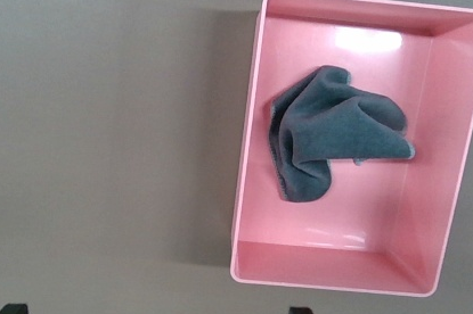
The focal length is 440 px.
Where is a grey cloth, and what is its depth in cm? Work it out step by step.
Position in the image: (324, 120)
Endpoints: (271, 153), (393, 101)
Apparent size = √((393 - 271)² + (153 - 101)²) = 133 px
Physical size ≈ 15.9 cm
Depth = focal length × physical size / apparent size = 440 × 15.9 / 133 = 52.6 cm
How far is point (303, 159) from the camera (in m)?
0.526
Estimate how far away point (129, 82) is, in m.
0.559
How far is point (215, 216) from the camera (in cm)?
59.6
